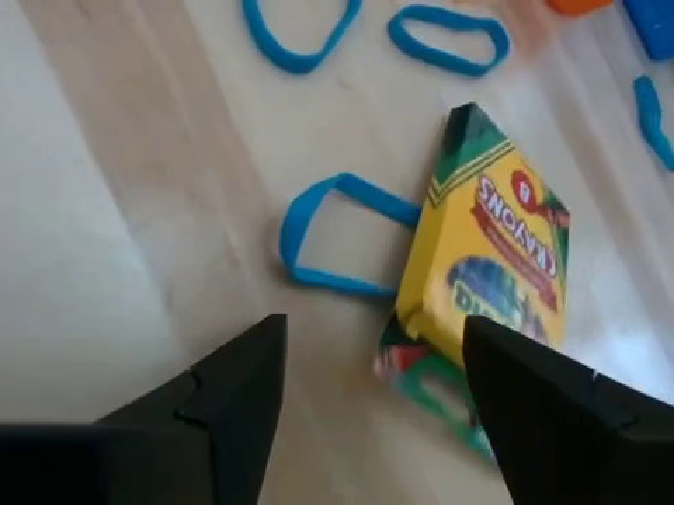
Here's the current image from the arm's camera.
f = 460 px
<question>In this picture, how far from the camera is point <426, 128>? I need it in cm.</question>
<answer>16.9 cm</answer>
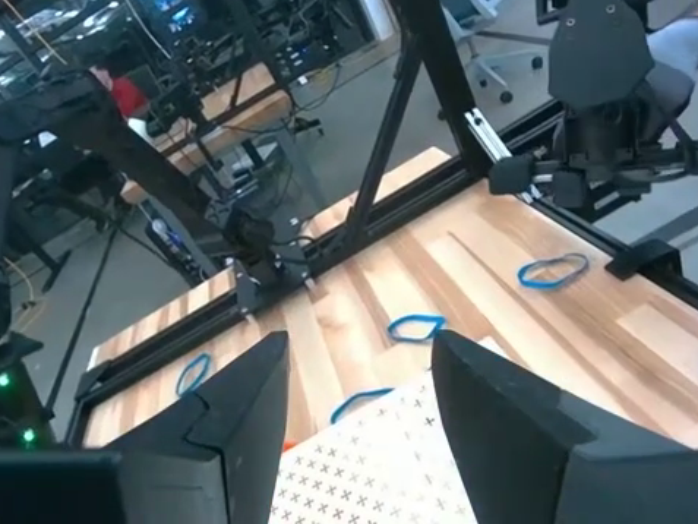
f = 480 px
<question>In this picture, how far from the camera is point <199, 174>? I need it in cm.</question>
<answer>192.2 cm</answer>
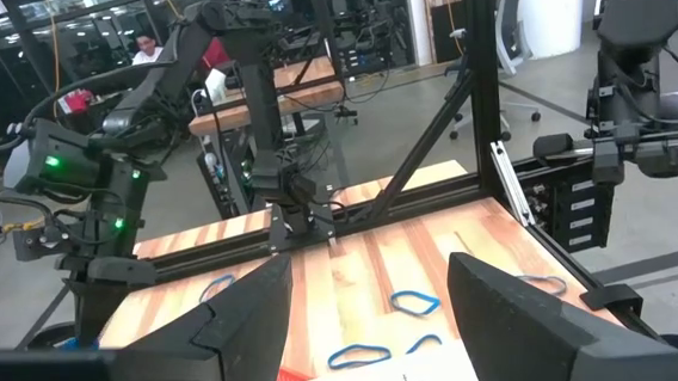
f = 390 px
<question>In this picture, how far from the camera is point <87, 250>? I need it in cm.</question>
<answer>41.2 cm</answer>
